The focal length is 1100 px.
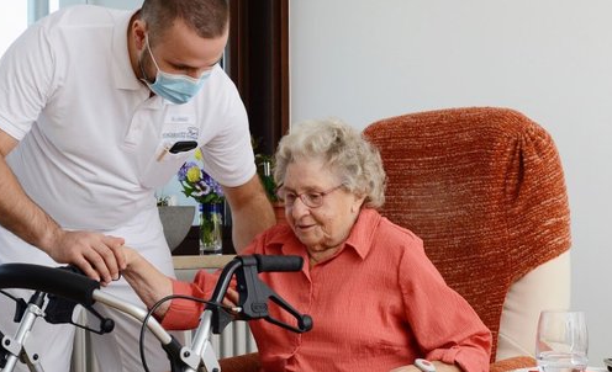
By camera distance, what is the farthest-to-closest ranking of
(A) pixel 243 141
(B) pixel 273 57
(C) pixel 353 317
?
(B) pixel 273 57, (A) pixel 243 141, (C) pixel 353 317

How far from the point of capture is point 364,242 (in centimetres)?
221

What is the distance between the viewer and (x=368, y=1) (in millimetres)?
3664

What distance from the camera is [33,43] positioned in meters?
2.29

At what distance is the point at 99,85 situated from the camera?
236 cm

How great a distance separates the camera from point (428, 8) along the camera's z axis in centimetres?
351

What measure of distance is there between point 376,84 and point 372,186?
4.67ft

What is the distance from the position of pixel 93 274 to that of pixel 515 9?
6.11 feet

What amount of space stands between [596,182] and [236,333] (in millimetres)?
1206

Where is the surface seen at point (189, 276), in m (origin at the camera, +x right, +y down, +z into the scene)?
(-0.38, 0.30, 3.60)

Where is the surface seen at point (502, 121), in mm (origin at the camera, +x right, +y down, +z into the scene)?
(426, -140, 2391)

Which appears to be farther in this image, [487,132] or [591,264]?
[591,264]

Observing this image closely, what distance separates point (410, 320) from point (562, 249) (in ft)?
1.43

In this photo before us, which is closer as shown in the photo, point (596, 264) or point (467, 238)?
point (467, 238)

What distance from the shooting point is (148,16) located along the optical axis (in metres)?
2.25

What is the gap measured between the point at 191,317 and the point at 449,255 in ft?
1.94

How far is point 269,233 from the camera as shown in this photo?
7.81ft

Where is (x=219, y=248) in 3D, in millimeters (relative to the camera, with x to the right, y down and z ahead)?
(-267, 192, 3364)

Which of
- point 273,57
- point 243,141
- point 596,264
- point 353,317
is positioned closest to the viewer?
point 353,317

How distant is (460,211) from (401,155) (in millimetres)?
196

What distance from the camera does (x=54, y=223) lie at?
83.9 inches

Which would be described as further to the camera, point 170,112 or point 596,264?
point 596,264

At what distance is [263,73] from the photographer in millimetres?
3840
